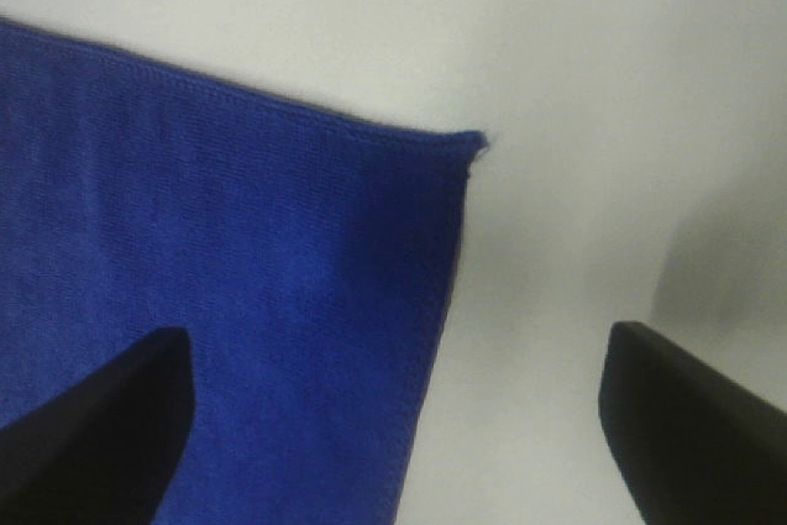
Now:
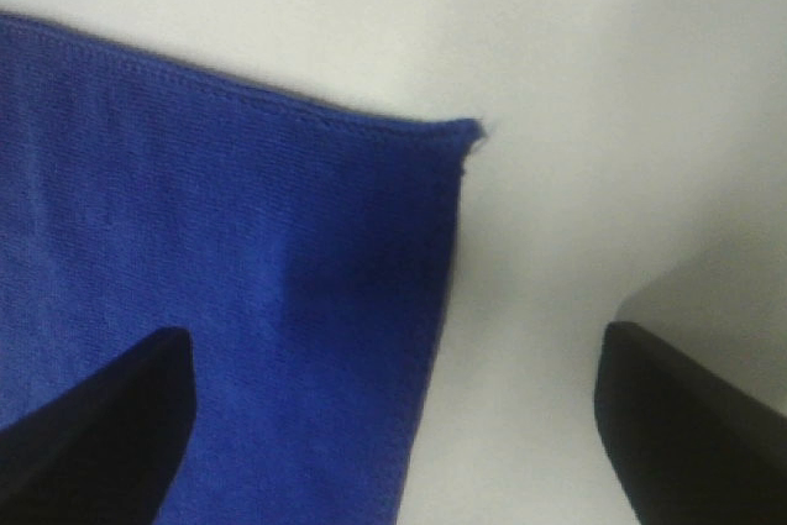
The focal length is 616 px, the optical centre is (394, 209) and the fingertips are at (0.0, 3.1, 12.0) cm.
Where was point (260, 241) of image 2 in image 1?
[290, 235]
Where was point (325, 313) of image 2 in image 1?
[346, 298]
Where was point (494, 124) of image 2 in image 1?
[496, 135]
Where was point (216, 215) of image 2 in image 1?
[252, 213]
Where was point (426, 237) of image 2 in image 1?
[436, 232]
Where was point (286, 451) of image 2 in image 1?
[307, 422]
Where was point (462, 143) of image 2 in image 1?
[468, 151]
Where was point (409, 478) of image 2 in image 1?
[416, 444]
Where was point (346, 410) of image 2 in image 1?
[362, 383]
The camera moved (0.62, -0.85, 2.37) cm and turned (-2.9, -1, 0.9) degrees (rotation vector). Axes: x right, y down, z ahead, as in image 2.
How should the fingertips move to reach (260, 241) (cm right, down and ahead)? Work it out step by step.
Same point in image 1: (290, 235)
Lens distortion: small
Without the rotation = (290, 235) rotated by (2.9, 1, -0.9) degrees = (301, 205)
Disparity in x = 301 - 260 = 41 px
Pixels from centre = 301 - 394 = -93 px
Depth = (focal length · move right - pixels from centre · move ahead) / disparity = (616 · 0.62 - (-93) · 2.37) / 41 = (381.92 - (-220.41)) / 41 = 602.33 / 41 = 14.7 cm
Right of the camera = (x - centre x) · depth / focal length = (260 - 394) · 14.7 / 616 = -3.2 cm
Down from the camera = (y - centre y) · depth / focal length = (241 - 209) · 14.7 / 616 = 0.8 cm
From the fingertips = (right, down, depth) - fingertips = (-3.2, 0.8, 14.7) - (0.0, 3.1, 12.0) = (-3.2, -2.3, 2.7) cm
Would the fingertips close on that exact spot? no
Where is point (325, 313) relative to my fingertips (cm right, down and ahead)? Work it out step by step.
Same point in image 1: (346, 298)
Lens distortion: small
Without the rotation = (346, 298) rotated by (2.9, 1, -0.9) degrees = (358, 267)
Disparity in y = 267 - 313 = -46 px
Pixels from centre = 267 - 209 = 58 px
Depth = (focal length · move down - pixels from centre · move ahead) / disparity = (616 · (-0.85) - 58 · 2.37) / (-46) = (-523.6 - 137.46) / (-46) = -661.06 / (-46) = 14.4 cm
Right of the camera = (x - centre x) · depth / focal length = (325 - 394) · 14.4 / 616 = -1.6 cm
Down from the camera = (y - centre y) · depth / focal length = (313 - 209) · 14.4 / 616 = 2.4 cm
From the fingertips = (right, down, depth) - fingertips = (-1.6, 2.4, 14.4) - (0.0, 3.1, 12.0) = (-1.6, -0.7, 2.4) cm
Would the fingertips close on that exact spot? no
